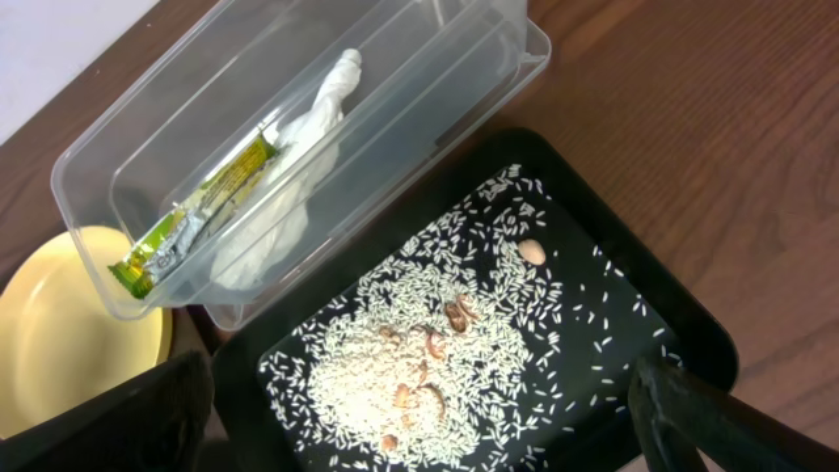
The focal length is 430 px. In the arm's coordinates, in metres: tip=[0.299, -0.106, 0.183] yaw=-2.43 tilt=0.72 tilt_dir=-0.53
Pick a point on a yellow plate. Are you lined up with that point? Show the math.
Yellow plate: pixel (74, 352)
Spot straight below the gripper: (496, 359)
Gap right in the image ≈ -0.353 m
Gap up in the image ≈ -0.002 m
Image right, in the arm's axes = (cos(yaw), sin(yaw)) = (cos(-2.43), sin(-2.43)) = (-0.757, -0.653)
Image up, in the arm's axes = (-sin(yaw), cos(yaw)) = (0.653, -0.757)
Move = gap right * image right + gap up * image up = -0.353 * (-0.757, -0.653) + (-0.002) * (0.653, -0.757) = (0.266, 0.232) m
New position = tip + move = (0.299, -0.106) + (0.266, 0.232) = (0.565, 0.126) m
Distance to move = sqrt(0.266^2 + 0.232^2) = 0.353 m
Lined up (within 0.02 m)? 0.353 >= 0.02, so no
